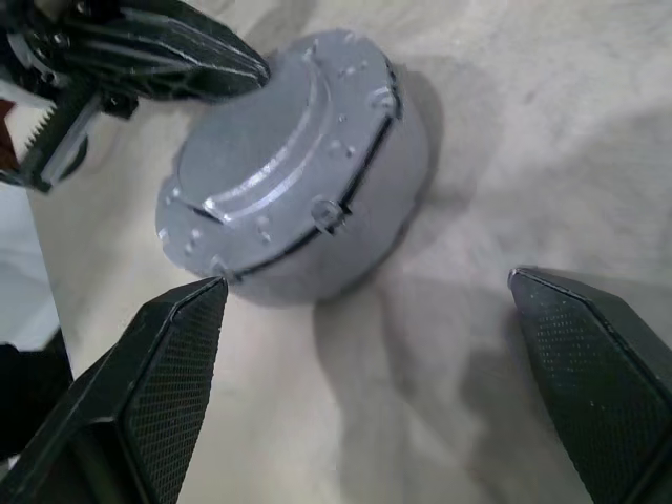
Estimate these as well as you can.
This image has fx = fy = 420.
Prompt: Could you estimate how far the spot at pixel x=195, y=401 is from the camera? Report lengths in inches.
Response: 3.1 inches

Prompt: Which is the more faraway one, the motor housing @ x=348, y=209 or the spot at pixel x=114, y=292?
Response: The spot at pixel x=114, y=292

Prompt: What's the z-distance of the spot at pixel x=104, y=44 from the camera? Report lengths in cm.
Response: 13.1 centimeters

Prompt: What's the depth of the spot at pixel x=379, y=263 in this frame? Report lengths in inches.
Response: 5.1 inches

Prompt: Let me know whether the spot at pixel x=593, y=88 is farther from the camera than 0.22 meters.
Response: Nope

